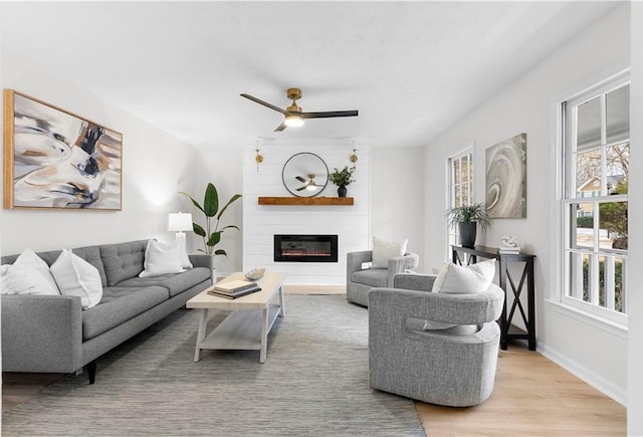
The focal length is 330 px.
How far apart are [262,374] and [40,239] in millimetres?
2318

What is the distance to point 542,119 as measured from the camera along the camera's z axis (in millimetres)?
2918

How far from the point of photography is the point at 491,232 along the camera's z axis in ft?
12.3

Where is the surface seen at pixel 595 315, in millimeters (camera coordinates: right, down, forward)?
(1920, 683, 2344)

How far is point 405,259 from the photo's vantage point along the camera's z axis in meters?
4.09

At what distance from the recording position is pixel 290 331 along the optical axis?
11.1 ft

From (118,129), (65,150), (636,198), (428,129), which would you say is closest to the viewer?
(636,198)

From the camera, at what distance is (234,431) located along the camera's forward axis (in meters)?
1.87

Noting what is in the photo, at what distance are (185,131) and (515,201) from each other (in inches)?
178

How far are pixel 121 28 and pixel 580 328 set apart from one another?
397 cm

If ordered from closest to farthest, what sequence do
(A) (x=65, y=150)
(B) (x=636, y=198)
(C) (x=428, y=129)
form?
(B) (x=636, y=198) < (A) (x=65, y=150) < (C) (x=428, y=129)

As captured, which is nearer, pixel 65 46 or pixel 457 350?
pixel 457 350

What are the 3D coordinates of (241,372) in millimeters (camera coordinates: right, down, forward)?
(-604, 1162, 2527)

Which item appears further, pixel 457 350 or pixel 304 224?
pixel 304 224

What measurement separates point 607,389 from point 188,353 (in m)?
3.09

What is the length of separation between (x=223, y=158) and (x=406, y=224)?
368 centimetres

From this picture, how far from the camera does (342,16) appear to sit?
88.7 inches

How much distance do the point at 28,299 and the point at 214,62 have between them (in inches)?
87.6

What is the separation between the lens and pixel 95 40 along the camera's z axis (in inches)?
101

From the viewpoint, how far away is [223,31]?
2422 millimetres

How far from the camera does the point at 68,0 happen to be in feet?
6.93

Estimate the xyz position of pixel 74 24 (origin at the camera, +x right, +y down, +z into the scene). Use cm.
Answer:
(-174, -137, 236)

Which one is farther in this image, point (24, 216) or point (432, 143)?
point (432, 143)
